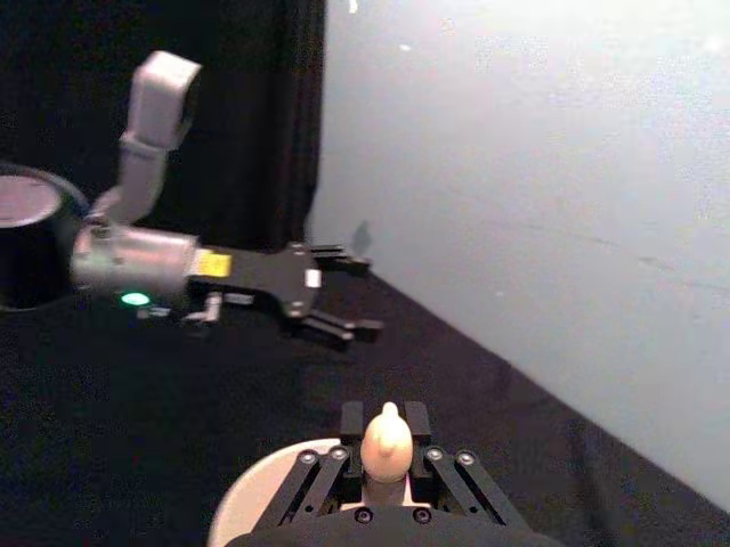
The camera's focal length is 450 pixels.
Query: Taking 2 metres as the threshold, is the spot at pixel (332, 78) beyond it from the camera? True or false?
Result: False
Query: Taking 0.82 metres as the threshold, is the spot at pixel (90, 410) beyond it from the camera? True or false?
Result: False
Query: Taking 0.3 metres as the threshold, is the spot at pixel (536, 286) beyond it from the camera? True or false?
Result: True
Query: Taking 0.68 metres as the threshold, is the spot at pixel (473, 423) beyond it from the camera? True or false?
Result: False
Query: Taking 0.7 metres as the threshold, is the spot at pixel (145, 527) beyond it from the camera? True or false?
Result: False
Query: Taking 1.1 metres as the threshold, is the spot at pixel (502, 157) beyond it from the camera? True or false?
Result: False
